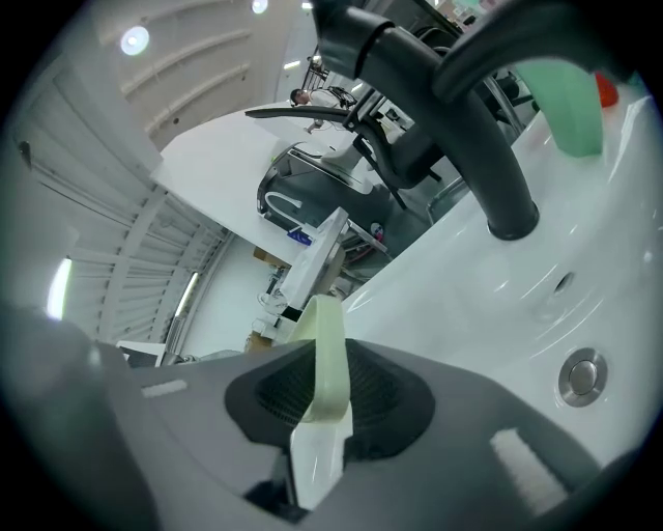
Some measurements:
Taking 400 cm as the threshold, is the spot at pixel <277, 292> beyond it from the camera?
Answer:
No.
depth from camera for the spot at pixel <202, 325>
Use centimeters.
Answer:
About 358.5 cm.
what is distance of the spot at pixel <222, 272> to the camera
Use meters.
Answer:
About 3.992 m.
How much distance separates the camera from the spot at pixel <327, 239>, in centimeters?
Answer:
About 64.5 cm.
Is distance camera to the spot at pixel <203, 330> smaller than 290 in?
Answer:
Yes.
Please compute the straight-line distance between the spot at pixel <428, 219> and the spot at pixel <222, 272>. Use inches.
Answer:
About 197.1 in.
